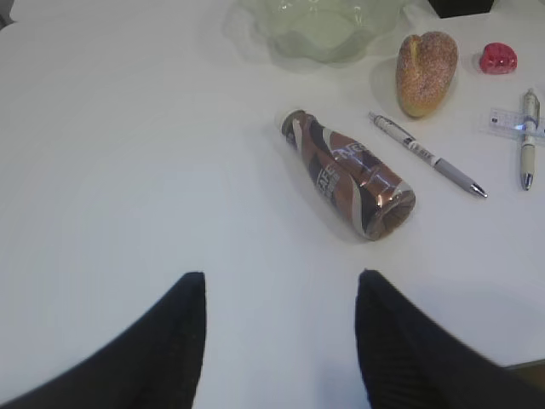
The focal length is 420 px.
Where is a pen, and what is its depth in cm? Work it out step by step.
Position in the image: (383, 123)
Endpoints: (369, 113), (485, 197)
Span in pixels = √((485 − 369)² + (197 − 113)²) = 143 px
True span ≈ 14.9 cm
Distance = focal length × true span / span in pixels = 420 × 14.9 / 143 = 43.8 cm
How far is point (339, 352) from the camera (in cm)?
31.9
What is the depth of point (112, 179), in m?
0.434
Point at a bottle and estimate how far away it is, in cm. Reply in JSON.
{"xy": [360, 187], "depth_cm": 34.5}
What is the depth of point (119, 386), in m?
0.066
